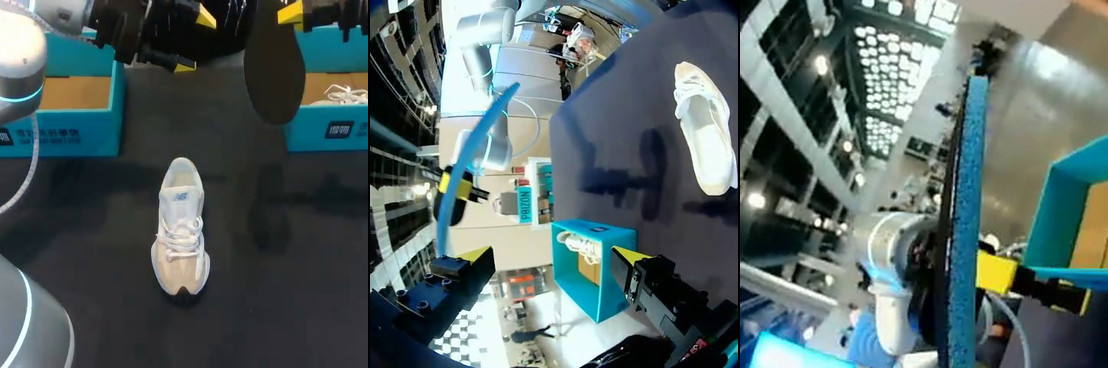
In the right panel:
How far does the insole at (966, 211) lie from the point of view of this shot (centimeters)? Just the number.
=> 8.4
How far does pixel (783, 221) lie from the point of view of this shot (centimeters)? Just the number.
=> 736.3
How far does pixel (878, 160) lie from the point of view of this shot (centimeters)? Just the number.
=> 813.3
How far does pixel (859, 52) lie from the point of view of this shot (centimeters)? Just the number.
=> 754.2
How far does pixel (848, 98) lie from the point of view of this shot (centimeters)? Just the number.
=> 810.7
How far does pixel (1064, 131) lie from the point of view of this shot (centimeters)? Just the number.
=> 317.0
